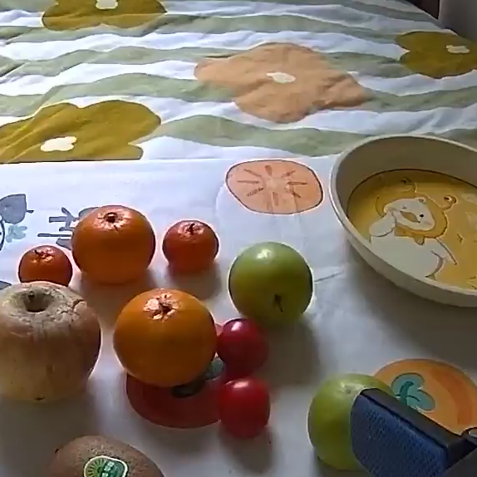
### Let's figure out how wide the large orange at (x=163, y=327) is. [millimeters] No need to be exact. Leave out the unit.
59

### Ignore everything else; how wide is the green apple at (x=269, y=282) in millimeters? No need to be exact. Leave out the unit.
55

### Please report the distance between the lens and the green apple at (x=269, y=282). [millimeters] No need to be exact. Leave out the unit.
383

